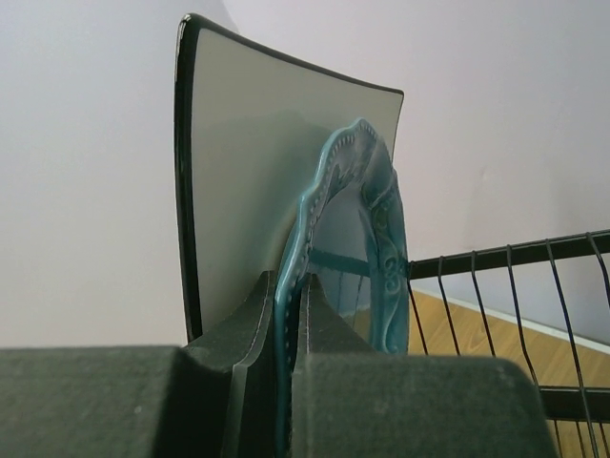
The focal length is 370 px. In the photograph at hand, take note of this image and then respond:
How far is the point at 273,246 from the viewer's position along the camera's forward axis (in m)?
0.144

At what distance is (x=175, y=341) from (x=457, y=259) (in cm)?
47.8

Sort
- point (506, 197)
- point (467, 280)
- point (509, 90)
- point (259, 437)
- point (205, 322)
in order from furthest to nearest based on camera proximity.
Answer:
point (467, 280)
point (506, 197)
point (509, 90)
point (205, 322)
point (259, 437)

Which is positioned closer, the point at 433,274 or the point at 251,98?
the point at 251,98

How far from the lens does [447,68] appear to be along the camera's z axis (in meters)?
0.389

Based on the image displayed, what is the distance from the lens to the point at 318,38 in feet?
1.587

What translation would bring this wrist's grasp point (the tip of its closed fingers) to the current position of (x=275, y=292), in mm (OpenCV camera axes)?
(-3, 0, -33)

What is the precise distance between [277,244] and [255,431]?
0.086 metres

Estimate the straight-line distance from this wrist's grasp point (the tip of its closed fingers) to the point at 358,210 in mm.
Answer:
70

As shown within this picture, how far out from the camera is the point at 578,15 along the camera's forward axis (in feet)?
0.955

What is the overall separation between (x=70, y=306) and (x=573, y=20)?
0.639 meters

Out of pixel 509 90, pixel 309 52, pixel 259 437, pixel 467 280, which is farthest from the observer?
pixel 467 280

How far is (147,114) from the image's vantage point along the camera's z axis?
529 mm

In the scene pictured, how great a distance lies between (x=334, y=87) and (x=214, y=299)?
0.396 ft

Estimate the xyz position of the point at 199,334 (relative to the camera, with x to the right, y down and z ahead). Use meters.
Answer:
(-0.033, 0.031, 0.115)

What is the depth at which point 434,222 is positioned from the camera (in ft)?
1.812

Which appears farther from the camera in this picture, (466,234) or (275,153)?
(466,234)

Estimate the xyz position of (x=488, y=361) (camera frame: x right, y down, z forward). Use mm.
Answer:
(16, 11, 33)

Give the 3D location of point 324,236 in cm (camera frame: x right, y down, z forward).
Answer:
(0.8, 0.1, 17.0)

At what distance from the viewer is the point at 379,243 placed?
0.216 m

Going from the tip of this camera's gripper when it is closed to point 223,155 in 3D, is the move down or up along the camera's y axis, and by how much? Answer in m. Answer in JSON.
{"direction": "up", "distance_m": 0.044}

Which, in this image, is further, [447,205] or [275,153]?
[447,205]

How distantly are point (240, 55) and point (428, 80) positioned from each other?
0.347 m

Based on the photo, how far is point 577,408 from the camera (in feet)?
1.048

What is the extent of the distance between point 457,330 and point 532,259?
12.40 inches

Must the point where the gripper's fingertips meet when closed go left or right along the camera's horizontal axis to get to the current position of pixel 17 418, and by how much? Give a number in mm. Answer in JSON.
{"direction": "left", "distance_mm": 17}

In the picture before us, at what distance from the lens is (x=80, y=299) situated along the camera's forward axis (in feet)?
1.684
